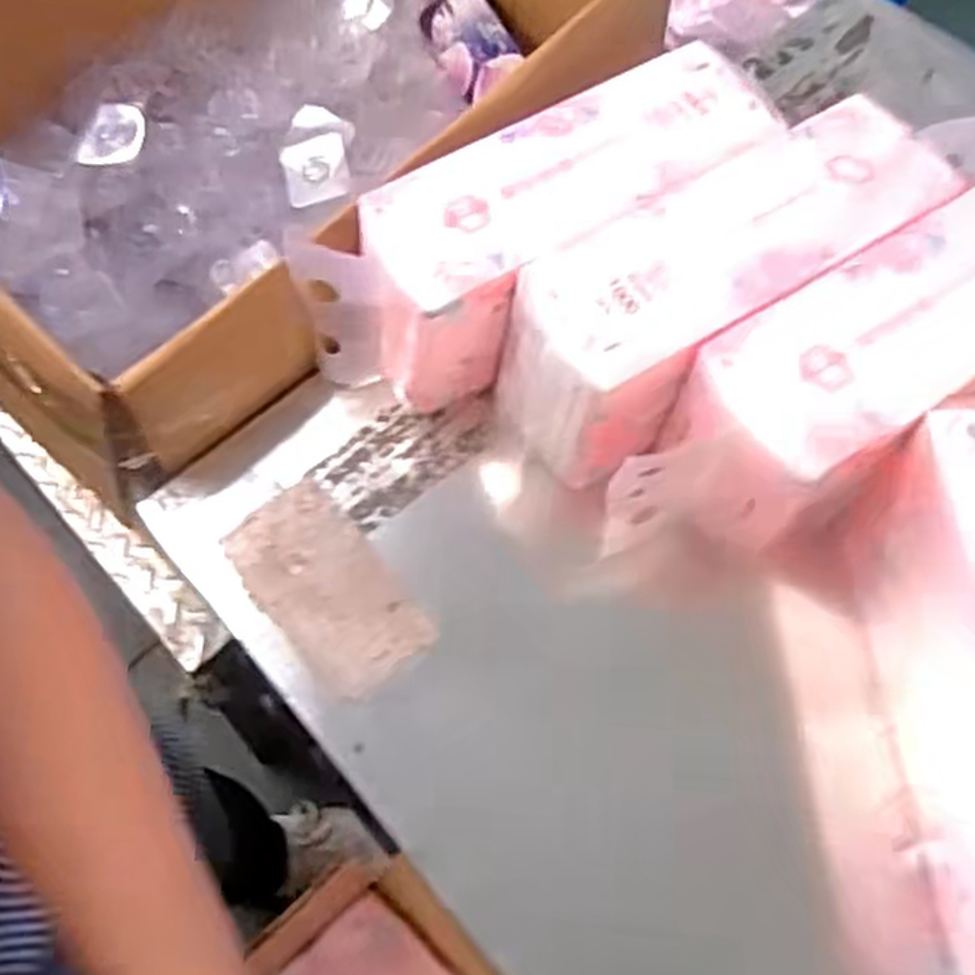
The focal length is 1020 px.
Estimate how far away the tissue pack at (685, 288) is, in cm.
62.0
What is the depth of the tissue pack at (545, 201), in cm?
65.3
